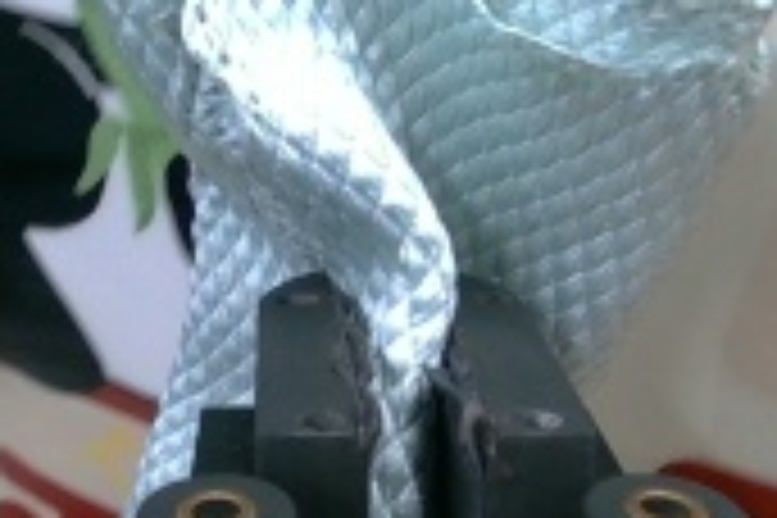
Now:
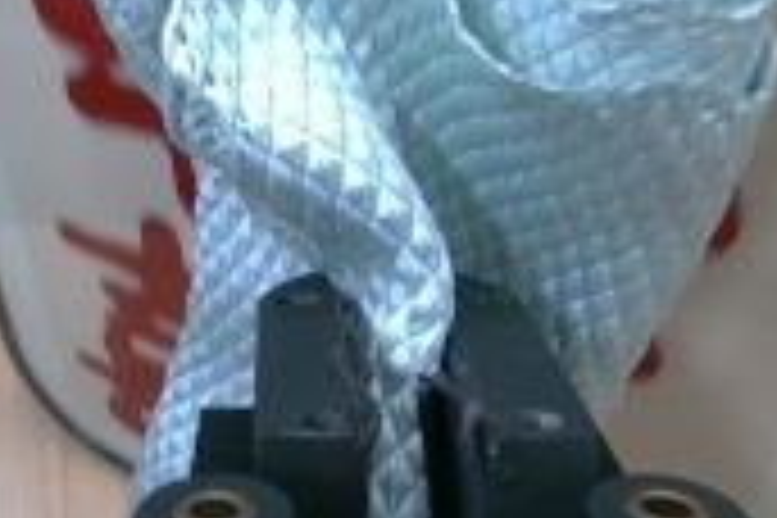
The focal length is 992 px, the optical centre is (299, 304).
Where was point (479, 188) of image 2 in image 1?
moved
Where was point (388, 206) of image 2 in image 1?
moved
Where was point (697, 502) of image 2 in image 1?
on the gripper
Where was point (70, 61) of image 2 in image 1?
out of view
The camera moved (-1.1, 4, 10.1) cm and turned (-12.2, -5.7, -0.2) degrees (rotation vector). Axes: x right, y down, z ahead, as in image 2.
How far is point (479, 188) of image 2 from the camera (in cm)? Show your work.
Same point in image 1: it moved, so can't triangulate
Depth by eye: about 8.4 cm
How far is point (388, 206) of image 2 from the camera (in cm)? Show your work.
Same point in image 1: it moved, so can't triangulate
Depth by eye: about 8.2 cm
